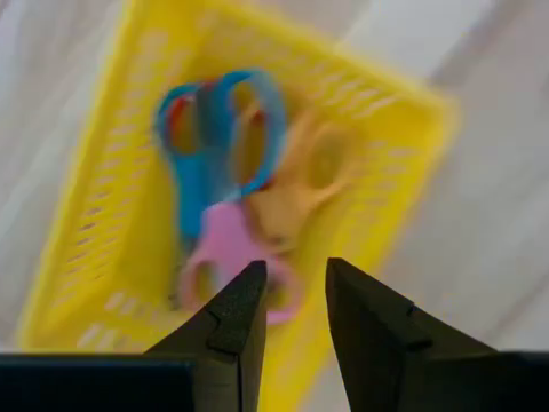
Query: Out of the spot at pixel (144, 80) and the spot at pixel (548, 108), which one is the farther away?
Result: The spot at pixel (548, 108).
Query: From where this photo was taken, how far away is the spot at pixel (353, 394)? Use inches.
Result: 3.3 in.
Query: How far off is the spot at pixel (548, 108) from the spot at pixel (144, 80)? Use inches.
Result: 7.3 in.
Query: Report the depth value at the spot at pixel (527, 45). Use inches.
Result: 6.8 in.
Query: How far into the scene is the spot at pixel (412, 41), counting from the camera? Use inches.
Result: 6.8 in.
Query: i need the depth for the spot at pixel (319, 157)
Use inches.
Result: 6.8 in.
